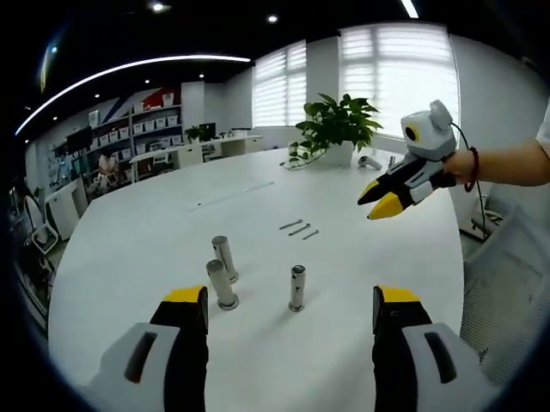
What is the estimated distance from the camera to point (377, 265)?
0.245 metres

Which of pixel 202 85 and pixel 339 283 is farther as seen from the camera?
pixel 202 85

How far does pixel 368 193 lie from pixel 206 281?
26.6 cm

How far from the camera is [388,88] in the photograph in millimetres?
1701

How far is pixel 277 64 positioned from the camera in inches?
115.30

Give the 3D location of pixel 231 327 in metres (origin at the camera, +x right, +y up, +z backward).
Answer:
(-0.061, -0.129, -0.161)

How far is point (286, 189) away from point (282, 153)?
719mm

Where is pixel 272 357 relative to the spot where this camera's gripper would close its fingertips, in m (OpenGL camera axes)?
(-0.018, -0.084, -0.016)

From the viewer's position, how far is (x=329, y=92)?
2.330 m

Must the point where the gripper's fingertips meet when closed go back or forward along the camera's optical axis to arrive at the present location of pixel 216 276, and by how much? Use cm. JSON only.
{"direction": "forward", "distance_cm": 4.4}

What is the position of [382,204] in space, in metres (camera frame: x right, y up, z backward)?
(0.123, 0.006, -0.212)

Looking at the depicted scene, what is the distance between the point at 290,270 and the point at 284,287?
32 mm

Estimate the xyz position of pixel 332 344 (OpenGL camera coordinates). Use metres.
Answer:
(0.045, -0.137, -0.143)

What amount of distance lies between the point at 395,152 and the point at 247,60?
372.2 centimetres

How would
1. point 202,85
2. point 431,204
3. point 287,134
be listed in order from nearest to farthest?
point 431,204 → point 287,134 → point 202,85

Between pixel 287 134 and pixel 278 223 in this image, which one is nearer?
pixel 278 223

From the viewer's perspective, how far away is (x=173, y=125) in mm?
3814

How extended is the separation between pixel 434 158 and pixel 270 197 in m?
0.392

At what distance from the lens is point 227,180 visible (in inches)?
24.88

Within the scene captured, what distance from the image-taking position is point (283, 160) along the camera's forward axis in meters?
0.953

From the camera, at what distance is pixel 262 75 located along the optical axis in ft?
10.917

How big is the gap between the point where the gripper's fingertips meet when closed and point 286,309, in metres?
0.092

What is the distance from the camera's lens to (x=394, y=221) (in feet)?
1.202

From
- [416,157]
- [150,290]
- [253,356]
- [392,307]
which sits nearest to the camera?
[392,307]

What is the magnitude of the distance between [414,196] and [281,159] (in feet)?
2.773

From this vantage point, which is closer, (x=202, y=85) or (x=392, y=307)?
(x=392, y=307)

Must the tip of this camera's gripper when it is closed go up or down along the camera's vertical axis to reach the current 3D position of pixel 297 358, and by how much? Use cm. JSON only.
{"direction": "down", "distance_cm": 8.5}
